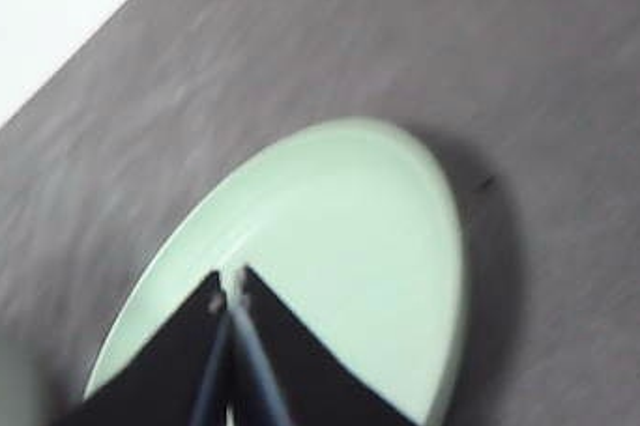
How far to the left or right of where the gripper is pointing is the plate at <349, 245>?
4.6cm right
How far should the end effector advance along its axis to be level with the plate at <349, 245>?
~17.4cm
